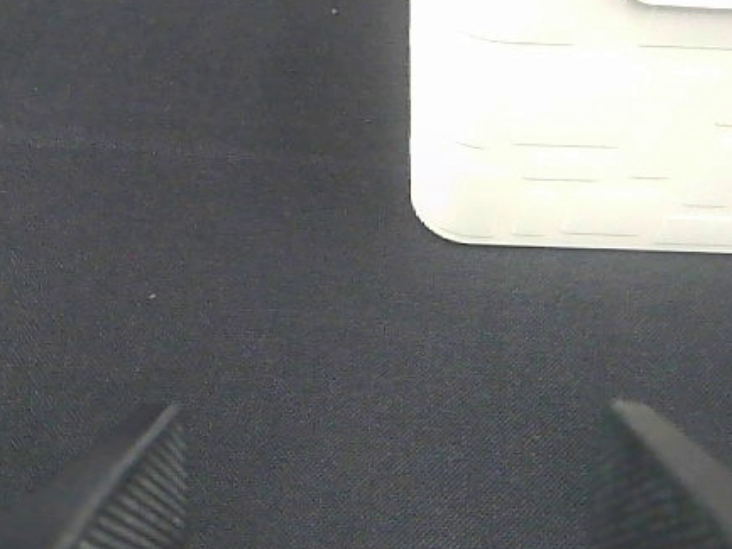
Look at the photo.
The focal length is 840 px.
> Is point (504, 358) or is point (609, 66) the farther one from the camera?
point (504, 358)
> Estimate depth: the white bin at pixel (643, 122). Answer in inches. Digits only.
12
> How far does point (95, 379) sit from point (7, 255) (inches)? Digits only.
3
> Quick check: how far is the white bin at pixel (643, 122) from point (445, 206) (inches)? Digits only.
4
